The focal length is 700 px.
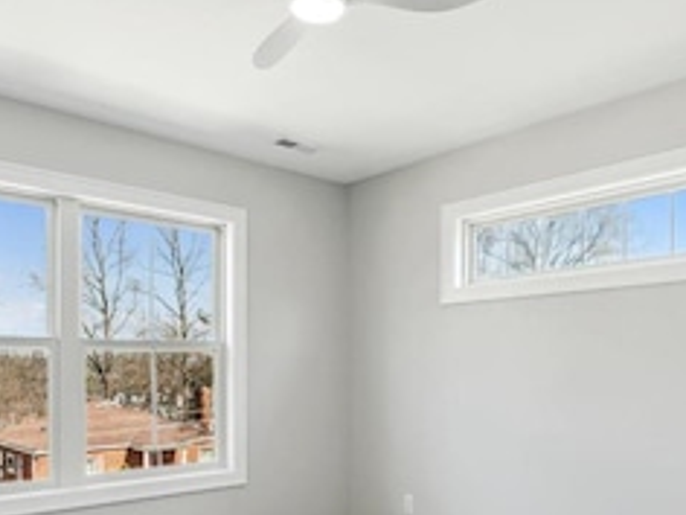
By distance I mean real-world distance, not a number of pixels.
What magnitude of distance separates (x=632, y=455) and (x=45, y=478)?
297 cm

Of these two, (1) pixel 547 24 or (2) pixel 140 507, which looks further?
(2) pixel 140 507

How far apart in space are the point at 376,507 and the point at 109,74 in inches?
117

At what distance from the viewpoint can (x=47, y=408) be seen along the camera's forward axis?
367 cm

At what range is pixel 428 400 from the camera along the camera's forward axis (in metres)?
4.23

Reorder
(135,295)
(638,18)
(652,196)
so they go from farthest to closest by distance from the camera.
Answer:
(135,295), (652,196), (638,18)

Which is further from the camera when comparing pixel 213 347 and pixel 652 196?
pixel 213 347

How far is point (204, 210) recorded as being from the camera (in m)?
4.34

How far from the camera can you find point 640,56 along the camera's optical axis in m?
3.07

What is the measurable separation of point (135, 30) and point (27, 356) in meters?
1.74

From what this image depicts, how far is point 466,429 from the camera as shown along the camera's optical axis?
3.96 meters

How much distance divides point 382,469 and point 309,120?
223cm

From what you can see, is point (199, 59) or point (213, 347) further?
point (213, 347)

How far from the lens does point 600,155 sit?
140 inches

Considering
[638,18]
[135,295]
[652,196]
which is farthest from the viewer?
[135,295]

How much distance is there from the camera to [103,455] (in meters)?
3.80

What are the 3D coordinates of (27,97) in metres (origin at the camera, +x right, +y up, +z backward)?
(-1.51, 0.72, -3.68)

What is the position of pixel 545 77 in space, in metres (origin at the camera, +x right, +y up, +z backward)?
(0.94, 0.78, -3.31)

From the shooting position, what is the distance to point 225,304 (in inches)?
175

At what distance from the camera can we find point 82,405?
3.73 meters

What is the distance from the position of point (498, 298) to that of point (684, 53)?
1.51 m

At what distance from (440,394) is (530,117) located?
1649mm

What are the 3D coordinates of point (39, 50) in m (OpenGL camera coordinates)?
(-1.25, 0.81, -3.20)
